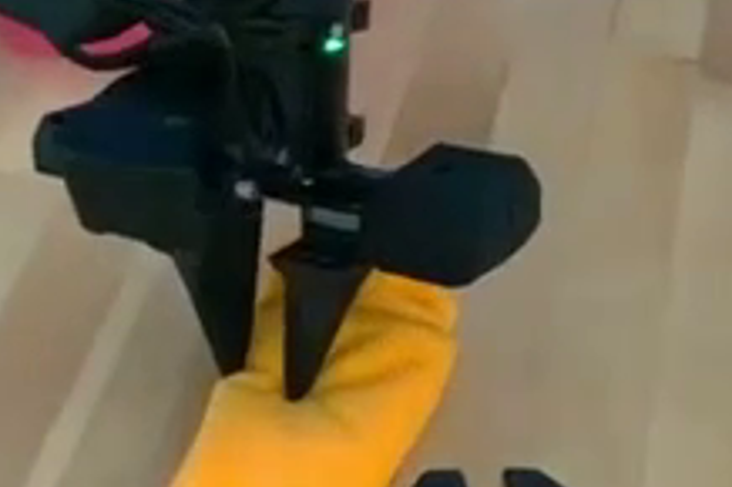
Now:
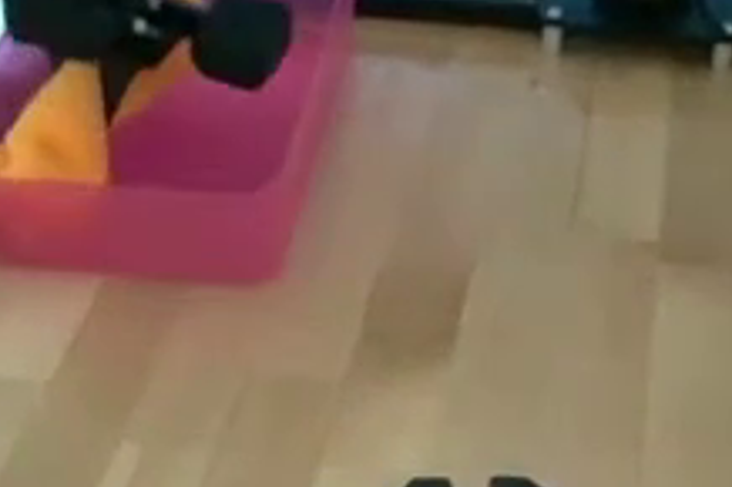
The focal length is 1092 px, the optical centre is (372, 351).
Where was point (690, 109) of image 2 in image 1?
out of view
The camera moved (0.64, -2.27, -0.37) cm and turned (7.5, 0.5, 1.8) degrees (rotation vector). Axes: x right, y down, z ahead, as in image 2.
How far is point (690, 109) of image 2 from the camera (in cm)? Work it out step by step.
Same point in image 1: out of view, so can't triangulate
Estimated depth ≈ 65.0 cm
